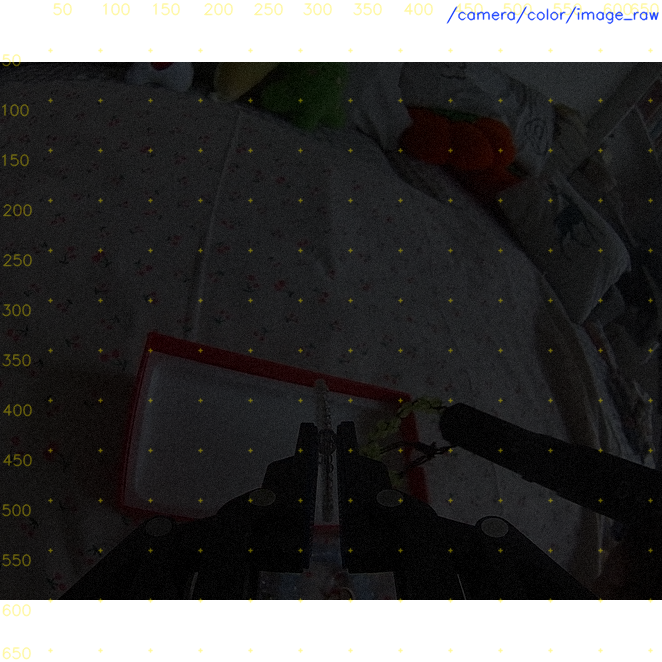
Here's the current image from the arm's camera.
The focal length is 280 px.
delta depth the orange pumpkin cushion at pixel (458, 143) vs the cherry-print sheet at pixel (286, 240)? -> Approx. 0.334 m.
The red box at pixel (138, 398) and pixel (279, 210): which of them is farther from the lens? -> Pixel (279, 210).
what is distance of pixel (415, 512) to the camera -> Approx. 0.070 m.
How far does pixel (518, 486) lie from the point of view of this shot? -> Approx. 0.310 m.
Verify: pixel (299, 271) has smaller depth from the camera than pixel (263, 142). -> Yes.
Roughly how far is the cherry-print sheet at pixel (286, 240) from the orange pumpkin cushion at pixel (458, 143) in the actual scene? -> Approx. 0.606 m.
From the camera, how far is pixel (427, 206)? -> Approx. 0.514 m.
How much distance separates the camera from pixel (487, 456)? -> Approx. 0.124 m.
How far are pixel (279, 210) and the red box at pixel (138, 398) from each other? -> Approx. 0.261 m.
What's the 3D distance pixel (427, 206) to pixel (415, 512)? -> Approx. 0.532 m.
